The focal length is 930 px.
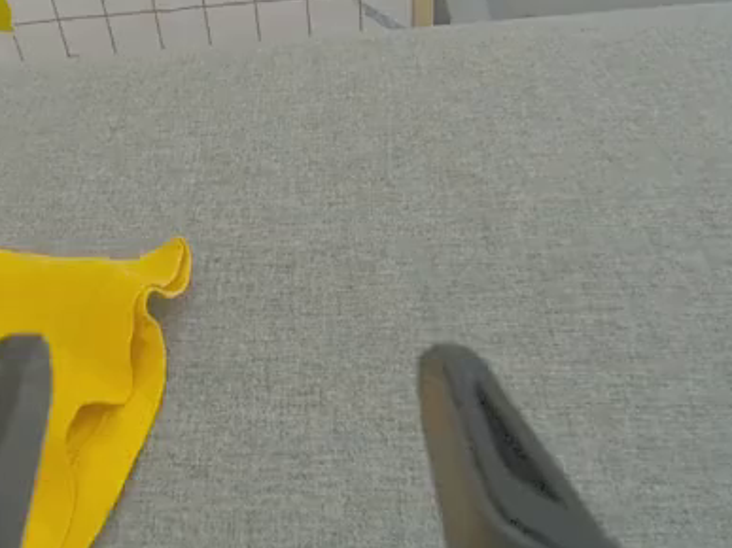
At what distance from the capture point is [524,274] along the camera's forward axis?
264 mm

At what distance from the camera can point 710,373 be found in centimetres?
23.8

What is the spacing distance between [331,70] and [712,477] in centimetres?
21.1

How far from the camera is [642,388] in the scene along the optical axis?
23.3 centimetres

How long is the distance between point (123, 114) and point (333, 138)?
83mm

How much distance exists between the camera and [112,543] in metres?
0.202

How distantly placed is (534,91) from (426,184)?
68 mm

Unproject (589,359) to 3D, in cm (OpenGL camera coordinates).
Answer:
(5.3, -2.1, -23.9)

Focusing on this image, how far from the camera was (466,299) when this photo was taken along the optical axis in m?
0.256

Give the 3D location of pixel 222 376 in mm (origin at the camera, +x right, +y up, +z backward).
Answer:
(-36, -27, -236)

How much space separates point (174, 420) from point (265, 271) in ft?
0.190

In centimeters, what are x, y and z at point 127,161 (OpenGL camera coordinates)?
(-8.1, 3.9, -31.3)

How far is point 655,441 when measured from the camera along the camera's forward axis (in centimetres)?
22.2

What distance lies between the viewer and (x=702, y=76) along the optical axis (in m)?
0.343

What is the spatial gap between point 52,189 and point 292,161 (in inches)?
3.19

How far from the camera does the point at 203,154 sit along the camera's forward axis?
0.315 metres

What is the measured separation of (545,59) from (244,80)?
0.367ft

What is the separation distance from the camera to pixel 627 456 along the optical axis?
219mm

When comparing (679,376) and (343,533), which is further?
(679,376)
